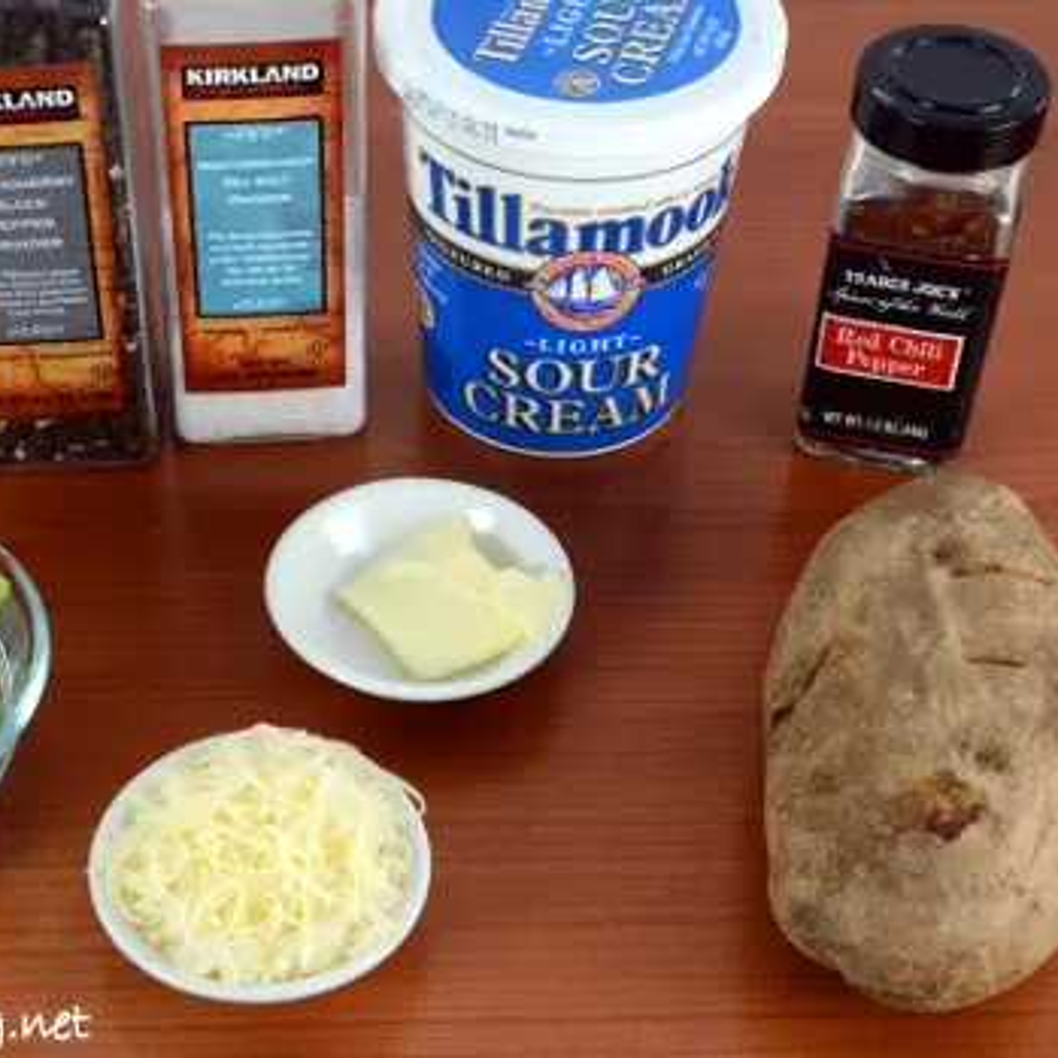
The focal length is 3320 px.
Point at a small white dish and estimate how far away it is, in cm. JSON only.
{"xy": [244, 992], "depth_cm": 68.9}
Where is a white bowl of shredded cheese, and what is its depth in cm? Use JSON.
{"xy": [262, 868], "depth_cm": 70.7}
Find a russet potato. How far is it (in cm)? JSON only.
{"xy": [941, 747], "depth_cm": 69.6}
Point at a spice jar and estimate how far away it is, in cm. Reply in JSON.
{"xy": [920, 244], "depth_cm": 77.8}
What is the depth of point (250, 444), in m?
0.844
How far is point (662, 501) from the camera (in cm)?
82.5
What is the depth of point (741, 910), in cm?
72.1
